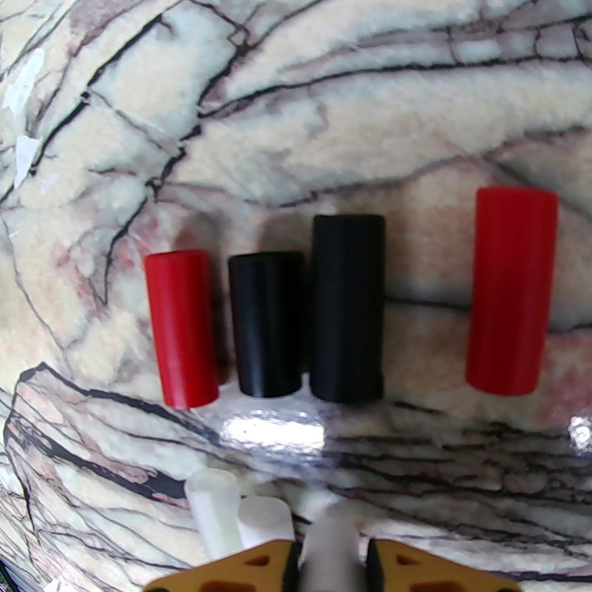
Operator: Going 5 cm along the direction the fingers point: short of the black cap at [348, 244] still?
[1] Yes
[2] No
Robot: 2
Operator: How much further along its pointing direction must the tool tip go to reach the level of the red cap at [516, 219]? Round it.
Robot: 1 cm
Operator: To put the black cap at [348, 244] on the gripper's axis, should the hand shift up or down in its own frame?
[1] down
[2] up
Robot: 2
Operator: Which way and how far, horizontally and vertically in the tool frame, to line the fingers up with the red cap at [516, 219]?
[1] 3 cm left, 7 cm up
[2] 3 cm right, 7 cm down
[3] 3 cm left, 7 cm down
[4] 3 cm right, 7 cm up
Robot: 4
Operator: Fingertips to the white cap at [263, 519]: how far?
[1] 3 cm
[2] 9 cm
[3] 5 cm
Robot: 1
